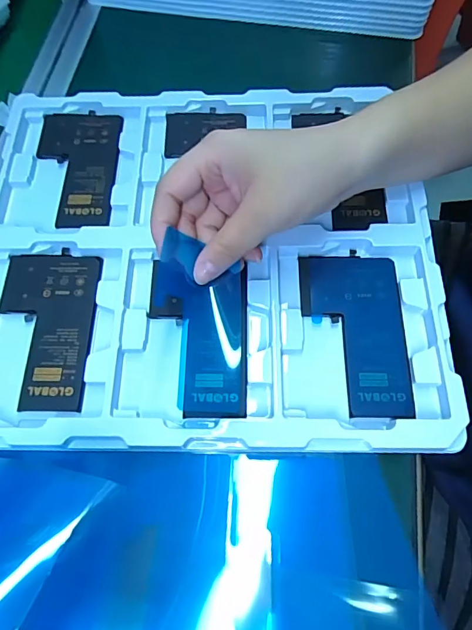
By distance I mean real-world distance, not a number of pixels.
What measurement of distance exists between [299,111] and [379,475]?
279mm

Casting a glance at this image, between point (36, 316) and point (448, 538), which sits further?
point (448, 538)

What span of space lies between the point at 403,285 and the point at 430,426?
94 mm

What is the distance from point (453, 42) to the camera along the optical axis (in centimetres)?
131.8

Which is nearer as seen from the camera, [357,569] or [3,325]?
[357,569]

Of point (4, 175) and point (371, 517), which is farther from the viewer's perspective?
point (4, 175)

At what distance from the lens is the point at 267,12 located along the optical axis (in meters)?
0.388

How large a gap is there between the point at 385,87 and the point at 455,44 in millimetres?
1316

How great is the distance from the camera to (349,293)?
28.5 centimetres

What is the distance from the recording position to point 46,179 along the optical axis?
335mm

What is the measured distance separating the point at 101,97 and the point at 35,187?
0.305ft

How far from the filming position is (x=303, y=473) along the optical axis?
0.247 m

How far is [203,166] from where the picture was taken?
0.242m

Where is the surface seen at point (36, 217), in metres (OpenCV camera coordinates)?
(-0.148, -0.072, 0.314)

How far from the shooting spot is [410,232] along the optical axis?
0.971 feet

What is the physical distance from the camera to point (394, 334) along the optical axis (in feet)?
0.897

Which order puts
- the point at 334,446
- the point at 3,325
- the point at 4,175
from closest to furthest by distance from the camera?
1. the point at 334,446
2. the point at 3,325
3. the point at 4,175

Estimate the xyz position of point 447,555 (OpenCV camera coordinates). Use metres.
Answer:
(0.164, 0.186, 0.328)

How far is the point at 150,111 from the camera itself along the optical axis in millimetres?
349

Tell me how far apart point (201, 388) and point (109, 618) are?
0.401ft

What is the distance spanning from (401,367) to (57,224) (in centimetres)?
26.1

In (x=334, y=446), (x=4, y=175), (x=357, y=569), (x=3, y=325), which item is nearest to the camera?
(x=357, y=569)

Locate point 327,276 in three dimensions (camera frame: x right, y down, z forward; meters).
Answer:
(0.063, -0.026, 0.292)
